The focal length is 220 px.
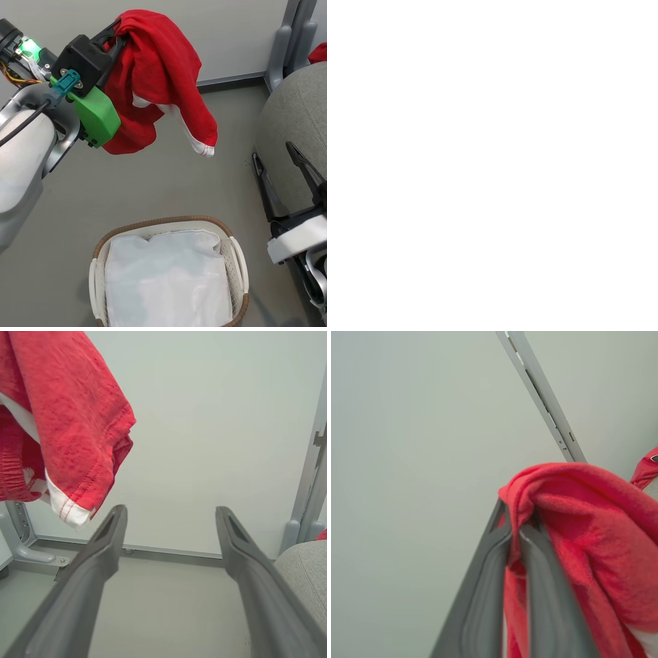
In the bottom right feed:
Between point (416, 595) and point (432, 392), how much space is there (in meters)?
0.492

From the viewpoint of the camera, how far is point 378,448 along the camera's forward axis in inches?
18.90

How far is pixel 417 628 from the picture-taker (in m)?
0.555

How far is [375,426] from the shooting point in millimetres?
474

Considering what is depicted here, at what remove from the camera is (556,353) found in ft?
2.222

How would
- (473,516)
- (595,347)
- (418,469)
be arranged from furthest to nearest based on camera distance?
(595,347), (473,516), (418,469)

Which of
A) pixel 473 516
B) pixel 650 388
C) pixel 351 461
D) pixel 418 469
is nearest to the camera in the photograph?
pixel 351 461

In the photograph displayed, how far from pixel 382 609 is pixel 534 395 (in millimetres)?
710

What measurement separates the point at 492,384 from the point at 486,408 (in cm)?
6.7

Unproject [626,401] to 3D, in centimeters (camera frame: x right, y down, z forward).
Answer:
(53.3, -37.6, 85.3)

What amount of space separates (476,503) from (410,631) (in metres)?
0.368

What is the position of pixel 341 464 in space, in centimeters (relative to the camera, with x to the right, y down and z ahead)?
(-30.2, -5.9, 45.0)

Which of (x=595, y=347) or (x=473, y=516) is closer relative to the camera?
(x=473, y=516)

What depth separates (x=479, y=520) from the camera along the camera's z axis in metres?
0.616

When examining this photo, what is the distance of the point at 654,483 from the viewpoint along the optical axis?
532 mm

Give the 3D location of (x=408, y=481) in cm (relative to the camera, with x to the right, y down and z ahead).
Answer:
(-19.4, -2.9, 51.7)

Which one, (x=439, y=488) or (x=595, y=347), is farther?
(x=595, y=347)

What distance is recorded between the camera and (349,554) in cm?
47.3

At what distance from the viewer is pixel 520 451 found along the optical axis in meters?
0.662

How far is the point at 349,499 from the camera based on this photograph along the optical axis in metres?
0.463

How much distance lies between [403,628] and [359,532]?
0.268 m

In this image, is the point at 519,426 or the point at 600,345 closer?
the point at 519,426

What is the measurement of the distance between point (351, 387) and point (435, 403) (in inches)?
6.49
